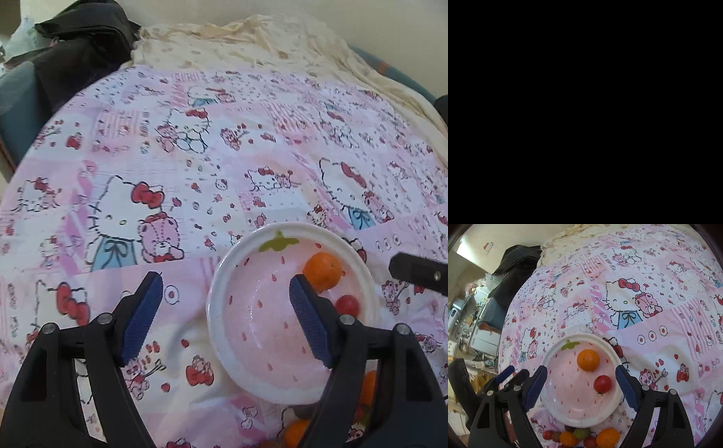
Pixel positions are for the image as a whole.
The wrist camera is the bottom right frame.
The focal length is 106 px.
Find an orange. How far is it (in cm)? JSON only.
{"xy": [588, 360], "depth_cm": 18.9}
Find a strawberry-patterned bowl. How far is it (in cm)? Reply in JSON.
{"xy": [580, 413], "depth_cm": 18.1}
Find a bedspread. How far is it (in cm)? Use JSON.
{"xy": [663, 344], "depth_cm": 13.5}
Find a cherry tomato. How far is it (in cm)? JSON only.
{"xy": [602, 384], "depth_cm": 17.0}
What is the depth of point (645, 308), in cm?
16.9
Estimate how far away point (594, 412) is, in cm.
16.8
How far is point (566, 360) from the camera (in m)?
0.249
